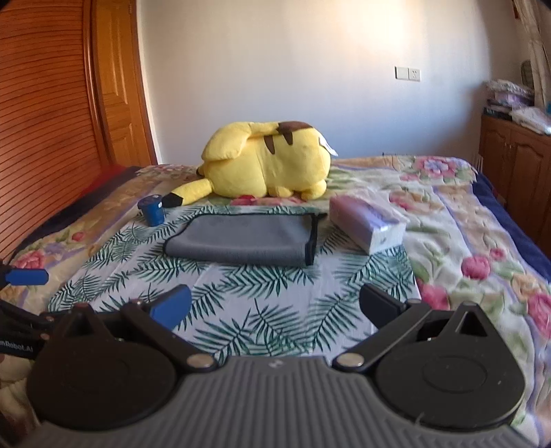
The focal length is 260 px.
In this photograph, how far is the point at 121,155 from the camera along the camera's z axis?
5.016 feet

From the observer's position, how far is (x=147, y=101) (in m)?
1.682

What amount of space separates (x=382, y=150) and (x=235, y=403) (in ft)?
5.831

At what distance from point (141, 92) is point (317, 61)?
4.435ft

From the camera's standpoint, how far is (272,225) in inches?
21.56

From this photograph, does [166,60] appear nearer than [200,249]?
No

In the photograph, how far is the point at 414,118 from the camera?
1.398 metres

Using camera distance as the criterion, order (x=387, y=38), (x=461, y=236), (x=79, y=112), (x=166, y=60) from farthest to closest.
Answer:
(x=166, y=60) > (x=387, y=38) > (x=79, y=112) > (x=461, y=236)

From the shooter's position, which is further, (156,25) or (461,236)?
(156,25)

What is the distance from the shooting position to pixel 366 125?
1.512 meters

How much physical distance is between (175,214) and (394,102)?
1.484 meters

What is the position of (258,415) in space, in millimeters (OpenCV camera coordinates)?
(-4, 37, 39)

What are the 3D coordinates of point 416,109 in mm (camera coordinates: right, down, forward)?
(914, -769, 1363)

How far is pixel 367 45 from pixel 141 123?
1.735 metres

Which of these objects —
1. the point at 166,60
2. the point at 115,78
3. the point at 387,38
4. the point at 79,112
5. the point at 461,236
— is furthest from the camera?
the point at 166,60

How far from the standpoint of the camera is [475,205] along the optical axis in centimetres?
60.3

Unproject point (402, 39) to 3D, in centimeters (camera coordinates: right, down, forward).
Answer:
(79.3, -119.2, 114.9)

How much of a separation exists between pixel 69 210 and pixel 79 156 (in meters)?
0.241

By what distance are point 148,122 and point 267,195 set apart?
1.593m

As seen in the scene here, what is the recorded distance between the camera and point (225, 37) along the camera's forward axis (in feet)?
4.516

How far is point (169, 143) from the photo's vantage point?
6.208 feet

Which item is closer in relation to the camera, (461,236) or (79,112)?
(461,236)

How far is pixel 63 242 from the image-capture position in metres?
0.538
